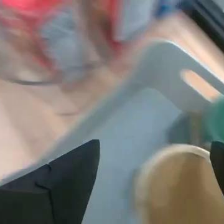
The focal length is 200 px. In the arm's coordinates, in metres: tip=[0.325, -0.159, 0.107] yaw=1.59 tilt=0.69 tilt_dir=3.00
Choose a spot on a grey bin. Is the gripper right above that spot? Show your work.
Grey bin: at (130, 125)
Spot straight below the gripper: (136, 164)
Offset right in the picture ≈ -0.008 m
Offset up in the picture ≈ 0.043 m
Picture right, in the arm's axes = (cos(yaw), sin(yaw)) = (cos(1.59), sin(1.59)) = (-0.019, 1.000)
Picture up, in the arm's axes = (-sin(yaw), cos(yaw)) = (-1.000, -0.019)
Move = offset right · picture right + offset up · picture up = -0.008 · (-0.019, 1.000) + 0.043 · (-1.000, -0.019) = (-0.043, -0.009) m
Goal = tip + move = (0.325, -0.159) + (-0.043, -0.009) = (0.282, -0.168) m
Length of the move = √((-0.043)² + (-0.009)²) = 0.044 m
Lined up (within 0.02 m)? 0.044 ≥ 0.02, so no
